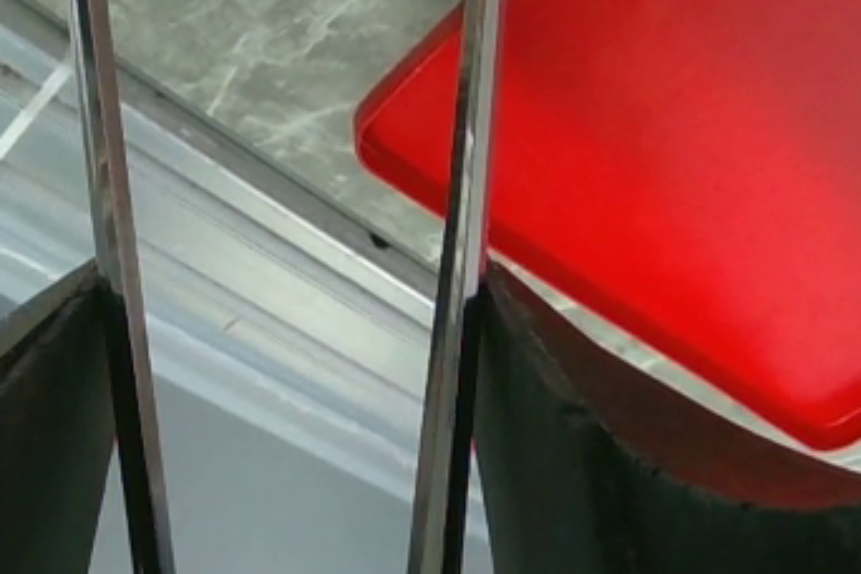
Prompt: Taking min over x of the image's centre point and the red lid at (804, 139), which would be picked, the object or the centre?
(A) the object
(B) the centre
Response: (B) the centre

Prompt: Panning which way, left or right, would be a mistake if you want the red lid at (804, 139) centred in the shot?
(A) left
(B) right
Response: (A) left

